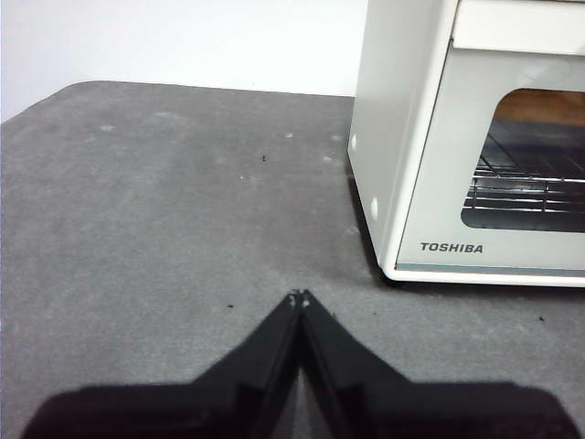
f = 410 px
tool tip to the oven at 475,147 along axis (inches): 5
the oven at 475,147 L/R of the fingertips: right
required vertical TCP shift to the oven at 475,147, wrist frame (inches; positive means down): -1
